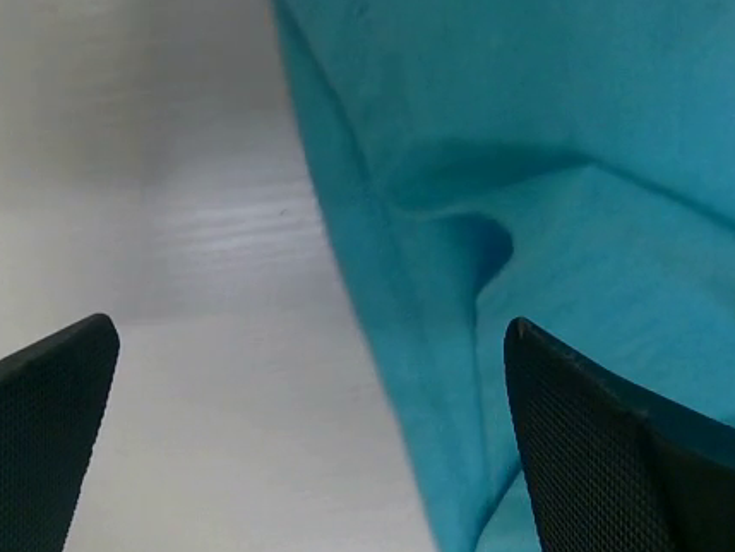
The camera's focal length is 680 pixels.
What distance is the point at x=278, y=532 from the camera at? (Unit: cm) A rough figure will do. Its depth is about 26 cm.
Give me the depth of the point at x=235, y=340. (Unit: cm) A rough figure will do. Estimated at 20 cm.
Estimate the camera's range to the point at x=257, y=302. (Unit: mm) Roughly 197 mm from the viewpoint.
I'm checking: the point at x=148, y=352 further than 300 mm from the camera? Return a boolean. false
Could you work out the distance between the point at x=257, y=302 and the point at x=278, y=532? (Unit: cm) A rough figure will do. They're about 11 cm apart.
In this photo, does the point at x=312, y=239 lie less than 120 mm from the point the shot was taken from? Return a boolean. false
